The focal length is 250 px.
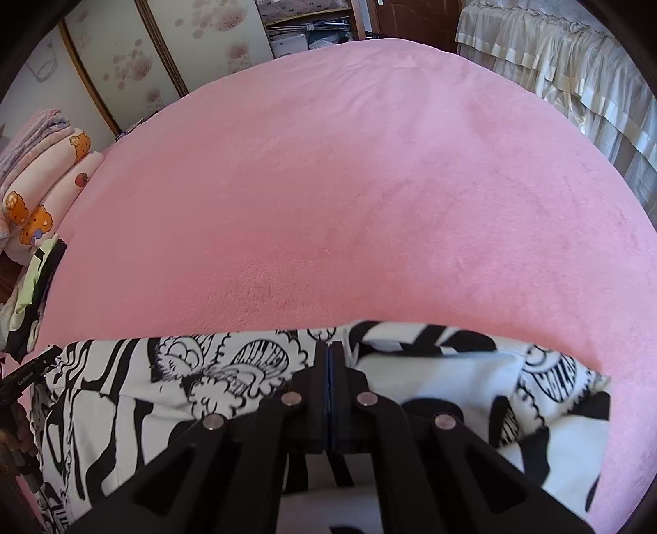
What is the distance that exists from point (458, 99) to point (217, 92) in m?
0.706

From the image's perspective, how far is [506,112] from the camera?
0.680 feet

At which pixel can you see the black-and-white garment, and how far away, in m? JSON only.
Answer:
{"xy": [444, 374], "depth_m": 0.096}

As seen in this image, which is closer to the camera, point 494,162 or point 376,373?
point 376,373

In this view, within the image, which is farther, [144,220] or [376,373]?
[144,220]

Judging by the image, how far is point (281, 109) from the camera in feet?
0.991

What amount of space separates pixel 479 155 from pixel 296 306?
0.651ft

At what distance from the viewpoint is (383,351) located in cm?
11.0

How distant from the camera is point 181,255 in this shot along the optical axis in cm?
17.6

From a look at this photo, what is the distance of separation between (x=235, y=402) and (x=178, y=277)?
0.359 feet

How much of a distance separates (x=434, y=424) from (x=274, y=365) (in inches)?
3.09

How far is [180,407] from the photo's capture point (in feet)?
0.340

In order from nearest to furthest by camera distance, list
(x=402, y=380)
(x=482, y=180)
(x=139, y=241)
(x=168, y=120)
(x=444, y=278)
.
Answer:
(x=402, y=380) < (x=444, y=278) < (x=482, y=180) < (x=139, y=241) < (x=168, y=120)

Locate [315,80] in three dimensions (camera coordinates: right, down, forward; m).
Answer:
(-0.026, -0.382, 0.367)

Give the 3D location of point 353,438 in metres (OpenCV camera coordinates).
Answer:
(0.007, 0.046, 0.063)

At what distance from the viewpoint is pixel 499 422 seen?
78 millimetres

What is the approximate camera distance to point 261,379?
0.357 feet

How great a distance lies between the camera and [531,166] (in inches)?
6.12
